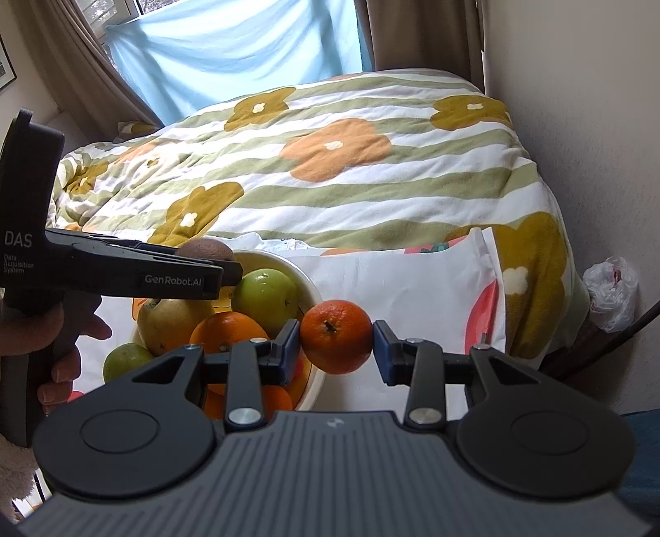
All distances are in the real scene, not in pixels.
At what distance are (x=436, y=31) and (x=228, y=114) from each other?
3.014 feet

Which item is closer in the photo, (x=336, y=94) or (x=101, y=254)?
(x=101, y=254)

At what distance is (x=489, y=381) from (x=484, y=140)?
68.3 cm

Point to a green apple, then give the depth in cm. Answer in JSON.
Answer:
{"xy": [264, 295], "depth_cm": 22.3}

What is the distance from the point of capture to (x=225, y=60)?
48.46 inches

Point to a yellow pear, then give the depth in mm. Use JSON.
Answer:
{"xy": [171, 324], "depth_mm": 214}

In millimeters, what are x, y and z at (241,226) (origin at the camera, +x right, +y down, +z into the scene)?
(-194, -58, 624)

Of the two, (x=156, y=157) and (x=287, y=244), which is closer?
(x=287, y=244)

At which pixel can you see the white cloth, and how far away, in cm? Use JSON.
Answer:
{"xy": [413, 281], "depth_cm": 26.3}

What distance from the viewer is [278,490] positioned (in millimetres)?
38

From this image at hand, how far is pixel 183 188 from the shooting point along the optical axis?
830mm

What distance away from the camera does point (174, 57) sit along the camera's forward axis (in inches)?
46.50

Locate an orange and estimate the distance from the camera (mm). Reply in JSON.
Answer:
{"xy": [227, 329], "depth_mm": 167}

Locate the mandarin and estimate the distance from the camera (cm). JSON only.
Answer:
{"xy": [336, 337], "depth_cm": 11.8}

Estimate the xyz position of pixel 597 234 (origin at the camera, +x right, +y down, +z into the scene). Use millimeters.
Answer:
(635, -47, 535)

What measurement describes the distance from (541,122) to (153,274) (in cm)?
99.8

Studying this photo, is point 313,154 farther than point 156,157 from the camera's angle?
No

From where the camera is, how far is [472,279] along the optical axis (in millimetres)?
231

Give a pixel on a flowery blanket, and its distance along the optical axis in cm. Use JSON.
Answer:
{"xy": [330, 165], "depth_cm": 70.6}

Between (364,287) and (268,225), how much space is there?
389mm

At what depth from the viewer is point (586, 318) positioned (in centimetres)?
46.0

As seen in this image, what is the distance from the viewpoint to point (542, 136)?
721 millimetres

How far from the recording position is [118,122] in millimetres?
1389
